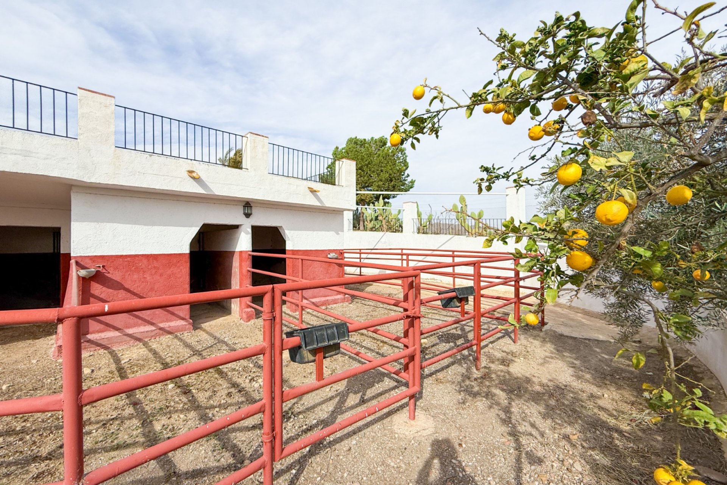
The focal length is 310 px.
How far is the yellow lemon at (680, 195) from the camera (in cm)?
114.6
